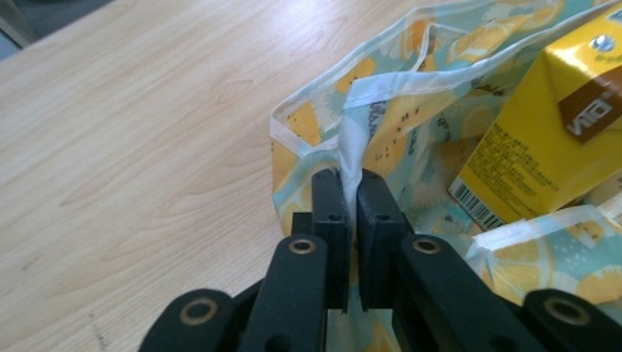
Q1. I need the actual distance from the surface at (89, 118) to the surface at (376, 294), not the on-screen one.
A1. 26 centimeters

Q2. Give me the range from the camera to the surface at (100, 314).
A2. 18 centimeters

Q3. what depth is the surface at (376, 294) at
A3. 8 centimeters

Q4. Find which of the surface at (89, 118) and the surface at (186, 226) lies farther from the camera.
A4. The surface at (89, 118)

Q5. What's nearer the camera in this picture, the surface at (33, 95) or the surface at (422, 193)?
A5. The surface at (422, 193)

